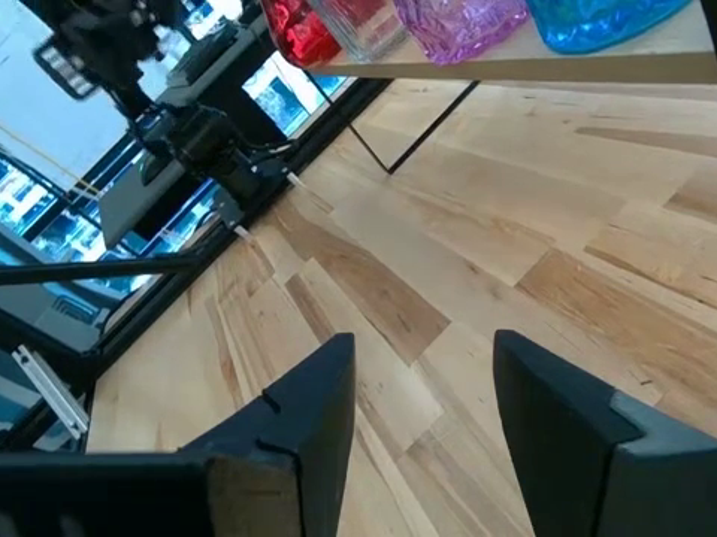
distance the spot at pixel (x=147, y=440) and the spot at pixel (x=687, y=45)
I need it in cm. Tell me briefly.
From the spot at pixel (x=147, y=440) to the spot at pixel (x=687, y=45) it is 54.4 cm.
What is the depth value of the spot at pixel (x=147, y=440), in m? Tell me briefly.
The spot at pixel (x=147, y=440) appears at a camera distance of 0.508 m.
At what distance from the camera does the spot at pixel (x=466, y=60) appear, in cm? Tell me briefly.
In camera coordinates, the spot at pixel (x=466, y=60) has a depth of 22.6 cm.
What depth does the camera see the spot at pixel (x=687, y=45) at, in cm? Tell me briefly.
The distance between the lens and the spot at pixel (x=687, y=45) is 13.3 cm.
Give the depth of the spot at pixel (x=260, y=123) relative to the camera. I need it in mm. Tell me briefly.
From the lens, the spot at pixel (x=260, y=123) is about 1053 mm away.
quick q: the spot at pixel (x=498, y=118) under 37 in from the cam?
Yes.
